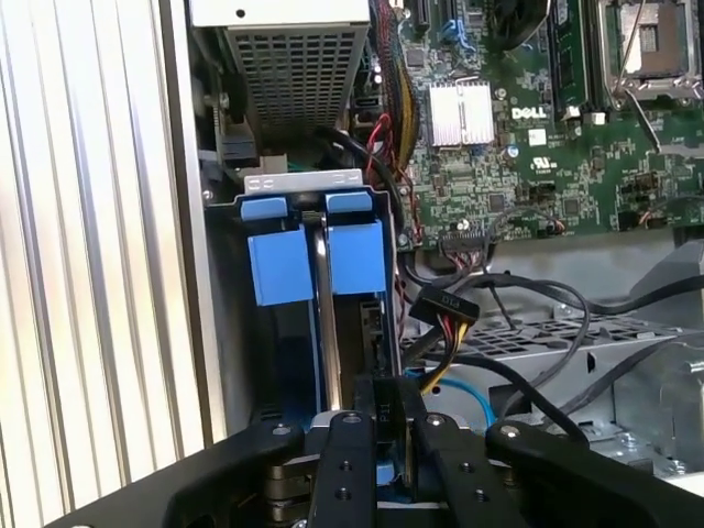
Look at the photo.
[request] how far between the surface at (x=128, y=78) and the disk at (x=282, y=267)
[reply] 23.9 centimeters
[request] how far between the surface at (x=296, y=437) and the surface at (x=580, y=364)
[reply] 19.2 centimeters
[request] how far between the surface at (x=182, y=475) and the surface at (x=3, y=421)
[reply] 30.2 centimeters
[request] how far between the surface at (x=89, y=264) and the surface at (x=597, y=224)
[reply] 37.4 centimeters
